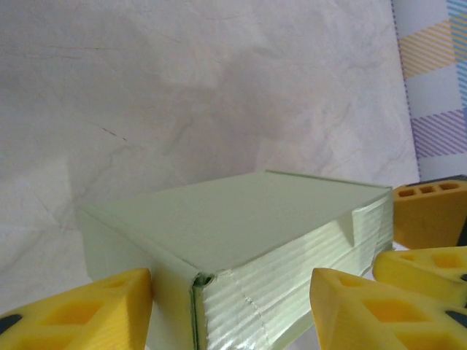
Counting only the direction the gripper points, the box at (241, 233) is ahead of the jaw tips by 20 mm.
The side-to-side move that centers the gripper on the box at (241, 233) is 4 mm right.
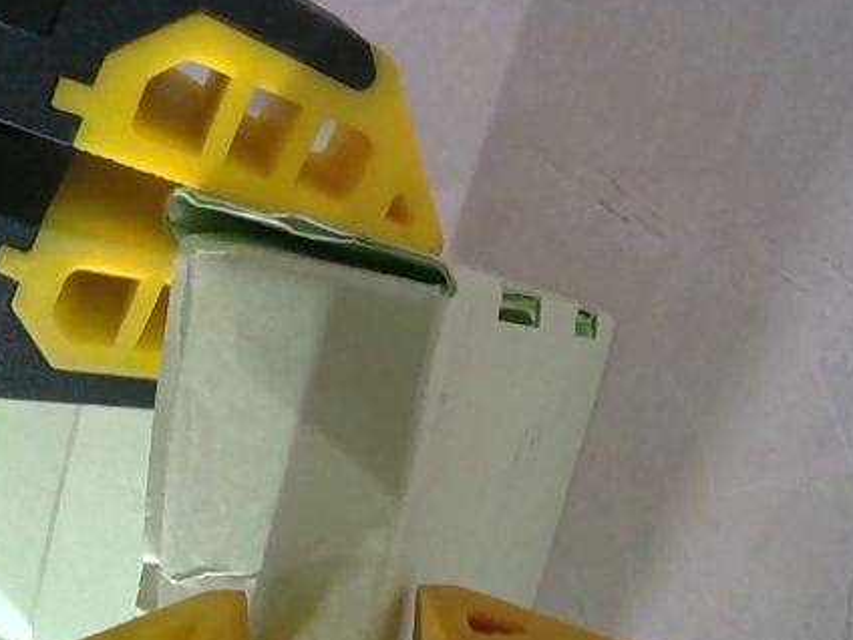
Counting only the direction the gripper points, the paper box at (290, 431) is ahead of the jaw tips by 10 mm.
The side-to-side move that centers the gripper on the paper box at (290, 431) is 5 mm left.
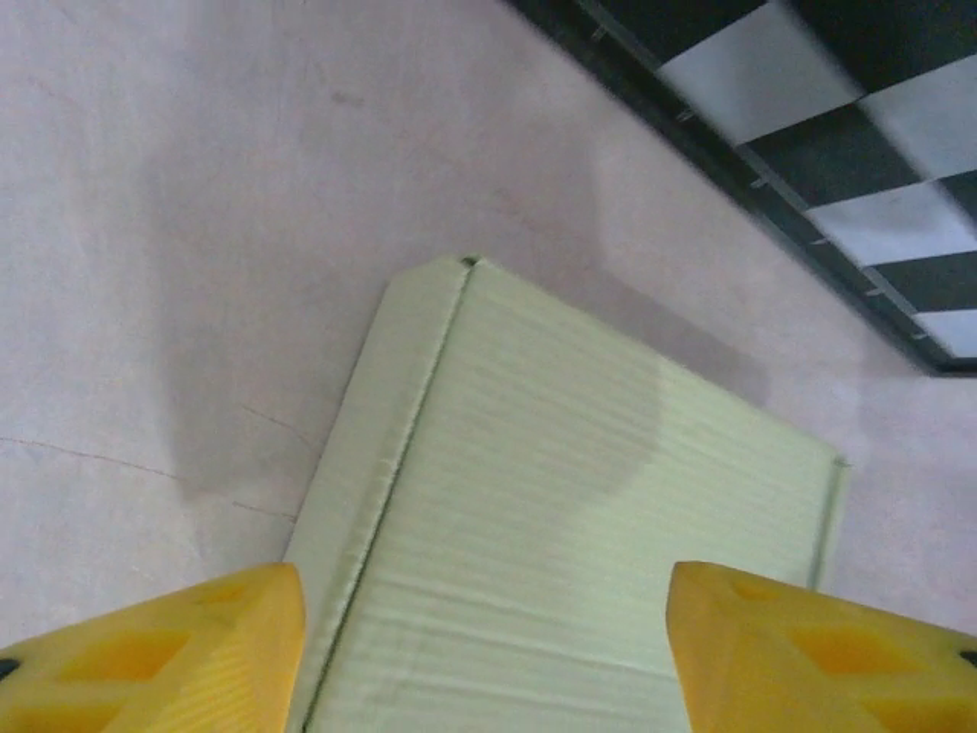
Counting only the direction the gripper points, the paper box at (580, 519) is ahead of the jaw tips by 42 mm.
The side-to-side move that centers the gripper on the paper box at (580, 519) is 23 mm right.
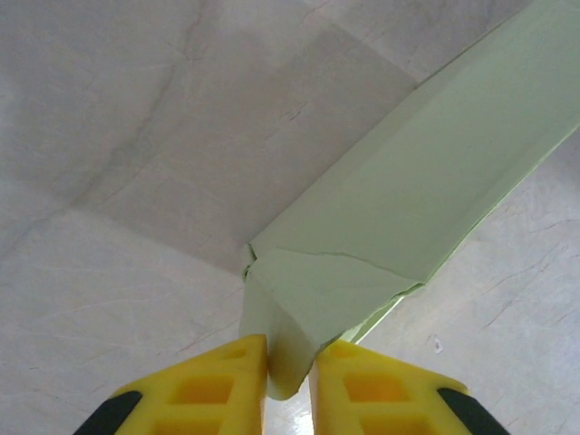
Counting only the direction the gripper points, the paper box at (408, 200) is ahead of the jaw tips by 28 mm.
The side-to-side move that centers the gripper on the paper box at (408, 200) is 36 mm right.
